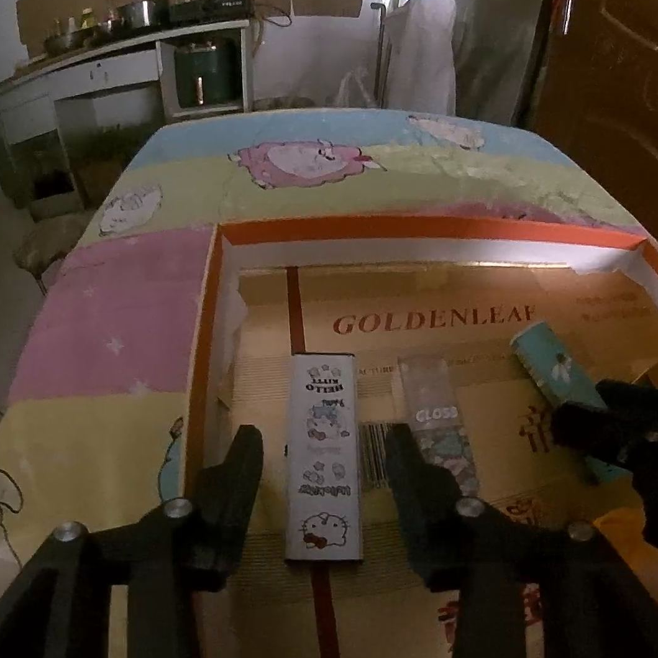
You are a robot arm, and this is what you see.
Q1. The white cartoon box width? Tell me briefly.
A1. To fit around the white cartoon box, the fingers should spread 1 inch.

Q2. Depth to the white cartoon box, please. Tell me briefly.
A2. The camera is separated from the white cartoon box by 5 inches.

